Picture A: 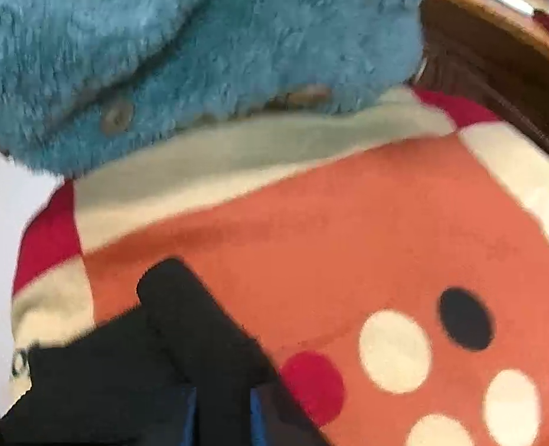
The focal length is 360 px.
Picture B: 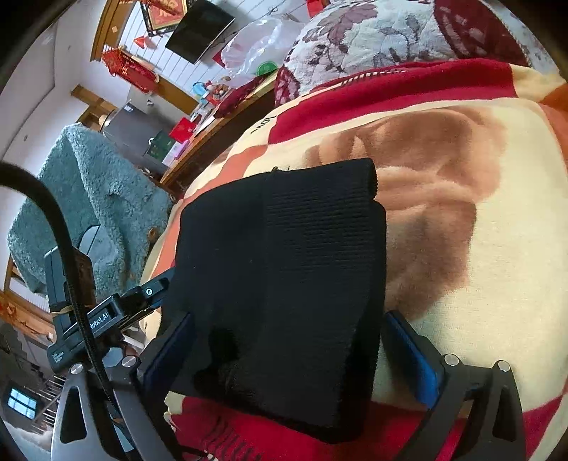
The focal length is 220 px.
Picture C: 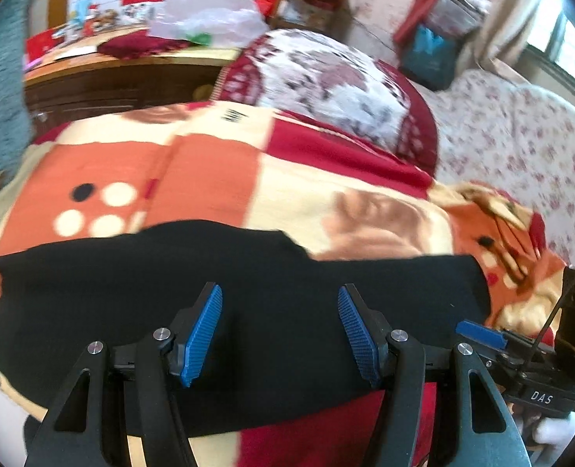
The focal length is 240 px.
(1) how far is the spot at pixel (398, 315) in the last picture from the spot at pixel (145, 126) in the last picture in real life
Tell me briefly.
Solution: Approximately 38 centimeters.
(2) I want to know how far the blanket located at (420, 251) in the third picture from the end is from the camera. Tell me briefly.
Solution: Looks like 17 centimeters.
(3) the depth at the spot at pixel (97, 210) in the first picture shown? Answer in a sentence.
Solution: The spot at pixel (97, 210) in the first picture shown sits about 20 centimeters away.
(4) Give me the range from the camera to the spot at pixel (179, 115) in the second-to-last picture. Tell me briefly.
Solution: 222 centimeters or so.
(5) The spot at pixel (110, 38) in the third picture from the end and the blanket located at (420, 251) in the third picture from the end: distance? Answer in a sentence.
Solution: My estimate is 19 centimeters.
